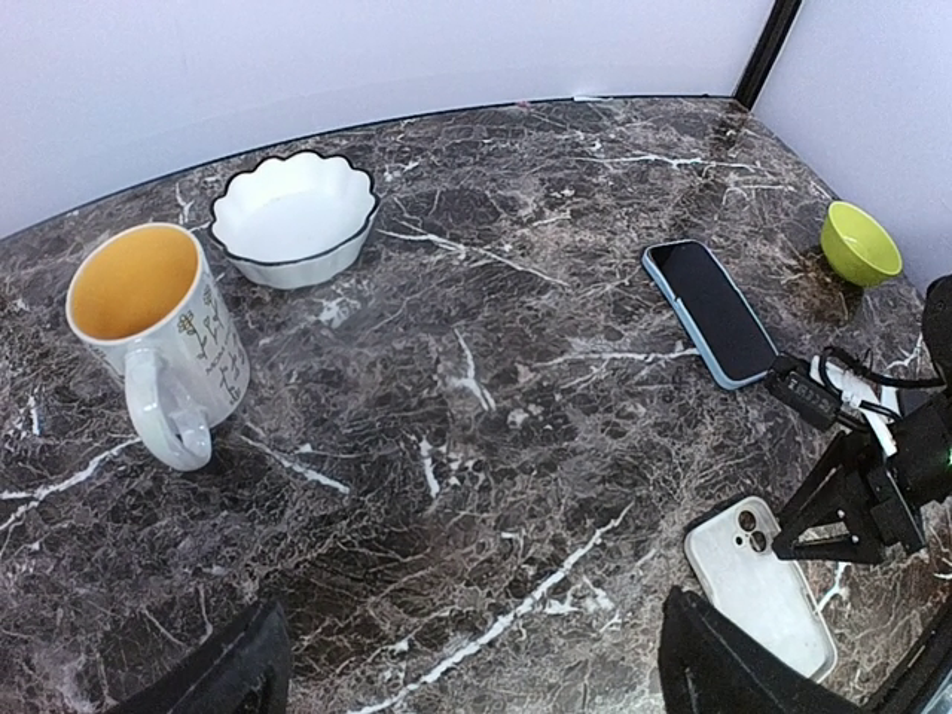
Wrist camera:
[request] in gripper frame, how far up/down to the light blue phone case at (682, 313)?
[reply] 41 mm down.
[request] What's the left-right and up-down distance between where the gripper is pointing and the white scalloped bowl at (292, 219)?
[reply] 154 mm to the left, then 29 mm up.
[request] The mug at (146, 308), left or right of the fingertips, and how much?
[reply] 210 mm to the left.
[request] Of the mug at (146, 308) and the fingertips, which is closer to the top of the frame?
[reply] The mug at (146, 308).
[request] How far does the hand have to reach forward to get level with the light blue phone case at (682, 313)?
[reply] 323 mm.
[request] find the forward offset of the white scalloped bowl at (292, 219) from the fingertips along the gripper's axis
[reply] 367 mm.
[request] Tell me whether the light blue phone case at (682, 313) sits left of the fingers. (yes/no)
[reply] No.
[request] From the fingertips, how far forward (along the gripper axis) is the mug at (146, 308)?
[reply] 212 mm.
